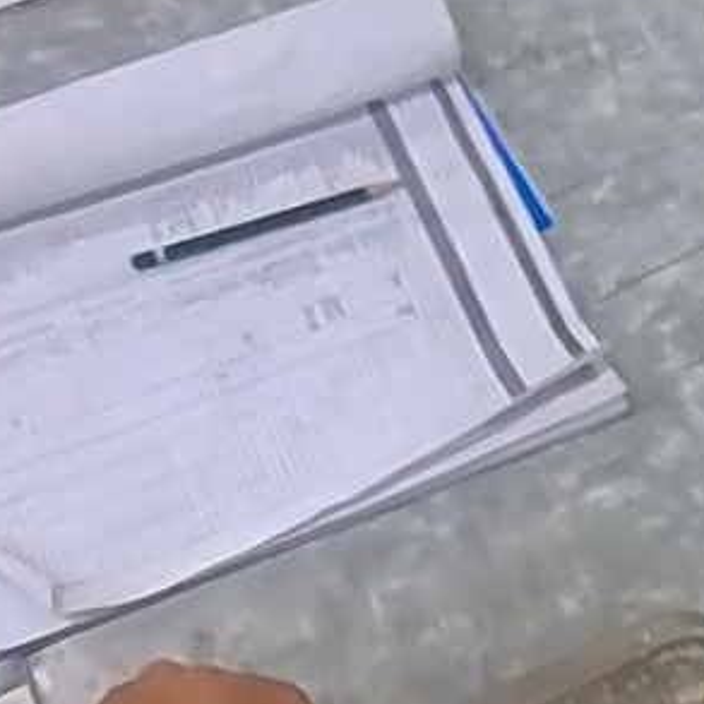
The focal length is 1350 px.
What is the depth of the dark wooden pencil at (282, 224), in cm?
63.2
